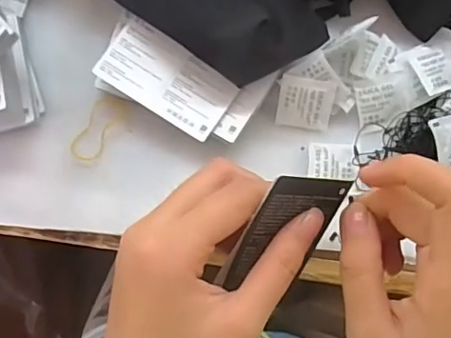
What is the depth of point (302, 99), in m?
0.407
